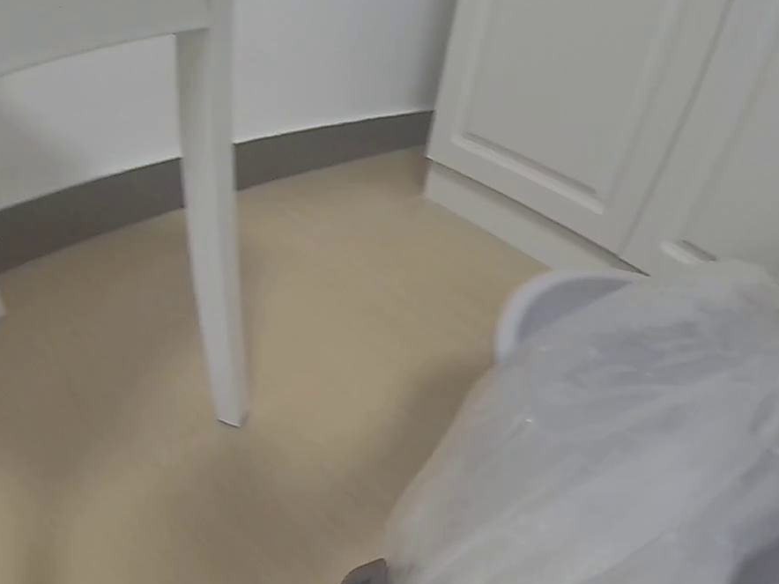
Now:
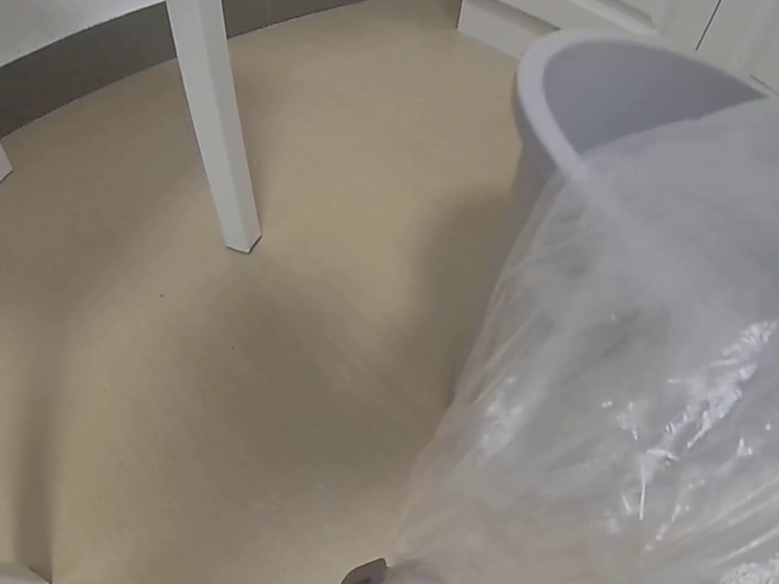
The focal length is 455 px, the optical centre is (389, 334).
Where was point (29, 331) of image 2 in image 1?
[26, 487]
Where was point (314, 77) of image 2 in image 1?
[295, 244]
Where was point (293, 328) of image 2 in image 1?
[283, 503]
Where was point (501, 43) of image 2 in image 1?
[462, 210]
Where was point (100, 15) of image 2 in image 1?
[100, 168]
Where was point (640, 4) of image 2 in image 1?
[588, 181]
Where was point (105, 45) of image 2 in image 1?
[102, 197]
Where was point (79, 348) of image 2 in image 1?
[78, 511]
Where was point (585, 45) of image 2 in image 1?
[556, 287]
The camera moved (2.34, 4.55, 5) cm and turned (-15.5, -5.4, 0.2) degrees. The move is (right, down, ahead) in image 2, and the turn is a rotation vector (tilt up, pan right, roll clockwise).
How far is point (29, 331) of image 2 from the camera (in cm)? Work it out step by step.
Match in image 1: (26, 487)
Lens distortion: too large to triangulate
Depth ≈ 34.3 cm
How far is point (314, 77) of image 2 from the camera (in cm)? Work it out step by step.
Match in image 1: (295, 244)
Lens distortion: too large to triangulate
Depth ≈ 59.3 cm
